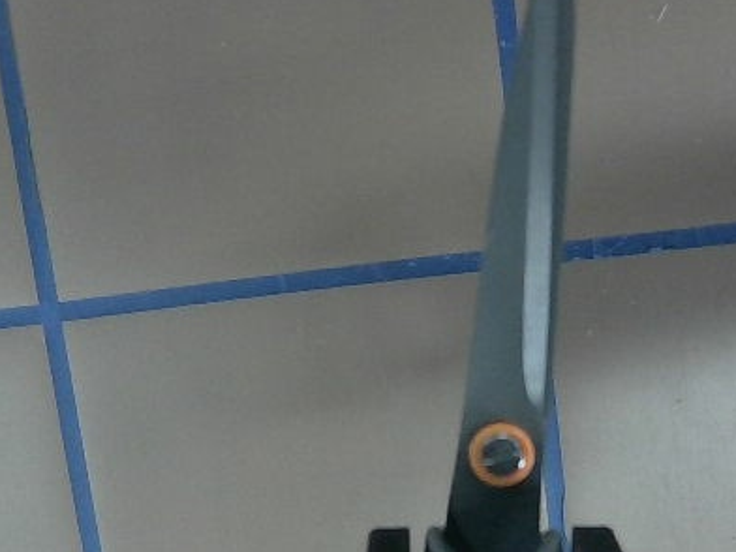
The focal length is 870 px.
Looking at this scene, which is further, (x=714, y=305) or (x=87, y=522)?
(x=87, y=522)

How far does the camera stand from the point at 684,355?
16.10 inches

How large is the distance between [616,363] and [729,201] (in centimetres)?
9.3

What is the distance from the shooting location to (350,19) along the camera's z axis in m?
0.423

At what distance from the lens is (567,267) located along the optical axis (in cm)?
41.4

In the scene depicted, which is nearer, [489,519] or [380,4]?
[489,519]

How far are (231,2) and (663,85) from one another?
0.209 meters

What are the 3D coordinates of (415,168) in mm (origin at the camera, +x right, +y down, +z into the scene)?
(23, -52, 421)

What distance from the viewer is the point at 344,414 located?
1.407ft

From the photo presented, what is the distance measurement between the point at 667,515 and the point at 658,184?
0.528 ft

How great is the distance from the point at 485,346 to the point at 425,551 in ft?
0.112

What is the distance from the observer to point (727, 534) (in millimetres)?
408

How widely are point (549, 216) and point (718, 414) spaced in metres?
0.316

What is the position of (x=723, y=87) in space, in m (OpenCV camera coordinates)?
(0.167, -0.089, 0.405)

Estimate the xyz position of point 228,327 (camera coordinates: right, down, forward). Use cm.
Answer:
(-6.9, 2.6, 43.4)

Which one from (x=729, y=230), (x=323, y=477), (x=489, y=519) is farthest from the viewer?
(x=323, y=477)

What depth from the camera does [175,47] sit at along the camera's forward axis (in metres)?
0.432

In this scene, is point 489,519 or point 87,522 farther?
point 87,522

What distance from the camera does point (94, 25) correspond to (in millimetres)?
437

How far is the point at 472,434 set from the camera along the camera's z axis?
0.444ft

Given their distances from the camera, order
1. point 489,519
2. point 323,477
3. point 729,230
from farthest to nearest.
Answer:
point 323,477
point 729,230
point 489,519

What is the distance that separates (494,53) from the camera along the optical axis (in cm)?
41.6

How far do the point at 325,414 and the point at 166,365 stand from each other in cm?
8.3
